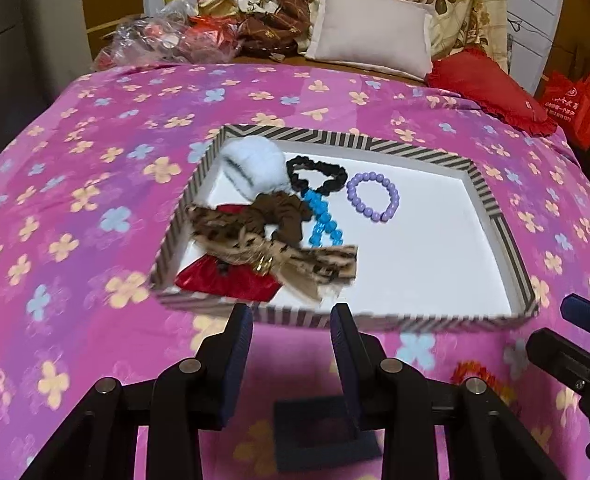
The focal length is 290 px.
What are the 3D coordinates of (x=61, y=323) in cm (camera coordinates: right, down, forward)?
(-21.1, 7.6, 18.8)

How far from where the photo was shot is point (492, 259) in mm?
263

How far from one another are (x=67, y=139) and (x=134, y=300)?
39.7 centimetres

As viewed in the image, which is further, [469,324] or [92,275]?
[92,275]

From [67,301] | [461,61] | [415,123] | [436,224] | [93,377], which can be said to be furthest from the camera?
[461,61]

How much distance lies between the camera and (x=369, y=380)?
0.240ft

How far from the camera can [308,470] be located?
145mm

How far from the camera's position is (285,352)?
0.199 m

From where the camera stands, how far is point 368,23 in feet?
2.255

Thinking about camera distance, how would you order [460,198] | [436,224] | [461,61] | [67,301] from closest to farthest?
[67,301] → [436,224] → [460,198] → [461,61]

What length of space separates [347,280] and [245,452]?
15.9cm

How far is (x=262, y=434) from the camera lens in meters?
0.160

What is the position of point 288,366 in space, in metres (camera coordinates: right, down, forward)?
(-0.005, 0.091, 0.193)

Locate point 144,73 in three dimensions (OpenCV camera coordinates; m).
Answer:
(-0.383, -0.426, 0.571)

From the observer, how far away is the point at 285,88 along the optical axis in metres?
0.494

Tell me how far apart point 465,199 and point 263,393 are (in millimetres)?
321

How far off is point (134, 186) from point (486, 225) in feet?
1.369

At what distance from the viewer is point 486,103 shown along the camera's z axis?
56.6 centimetres

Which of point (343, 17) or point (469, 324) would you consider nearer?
point (469, 324)

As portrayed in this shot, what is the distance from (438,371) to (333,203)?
192 mm

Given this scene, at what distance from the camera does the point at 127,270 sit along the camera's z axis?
23.0 cm

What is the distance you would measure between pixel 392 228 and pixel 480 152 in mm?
300

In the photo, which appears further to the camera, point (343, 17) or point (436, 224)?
point (343, 17)
